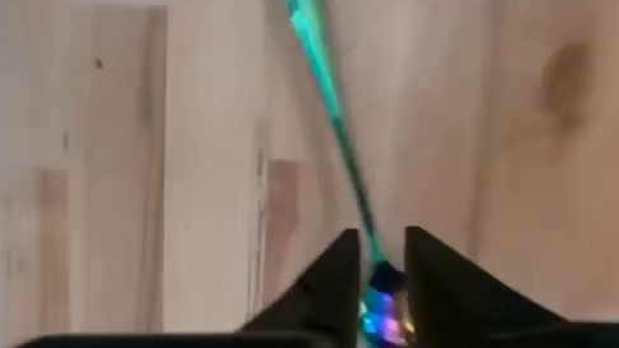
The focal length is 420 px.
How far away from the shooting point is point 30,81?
18.2 centimetres

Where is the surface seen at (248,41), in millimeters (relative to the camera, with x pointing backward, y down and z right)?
(-164, -52, -23)

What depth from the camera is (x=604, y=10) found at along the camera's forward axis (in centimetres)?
14.1

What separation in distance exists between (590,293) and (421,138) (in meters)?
0.09

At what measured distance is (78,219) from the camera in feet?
0.62

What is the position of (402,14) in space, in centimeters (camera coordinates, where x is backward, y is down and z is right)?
(-15.3, -6.0, 3.5)

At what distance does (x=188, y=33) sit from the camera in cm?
16.8

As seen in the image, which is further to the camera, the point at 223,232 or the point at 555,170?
the point at 223,232

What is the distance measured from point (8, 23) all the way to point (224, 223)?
0.12 meters

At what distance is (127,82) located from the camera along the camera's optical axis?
17.5cm

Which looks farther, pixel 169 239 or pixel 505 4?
pixel 169 239

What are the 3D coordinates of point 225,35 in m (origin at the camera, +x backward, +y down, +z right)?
(-0.166, -0.054, -0.032)

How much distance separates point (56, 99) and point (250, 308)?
0.393ft

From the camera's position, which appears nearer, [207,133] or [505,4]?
[505,4]

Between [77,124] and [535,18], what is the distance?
187 mm

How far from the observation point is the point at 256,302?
7.11 inches

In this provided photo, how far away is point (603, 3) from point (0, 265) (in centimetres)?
27.2

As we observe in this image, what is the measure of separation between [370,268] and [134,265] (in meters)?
0.10

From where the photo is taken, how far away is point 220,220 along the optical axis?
0.18 metres

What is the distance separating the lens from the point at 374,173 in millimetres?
164

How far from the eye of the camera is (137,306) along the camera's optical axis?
19.0 cm
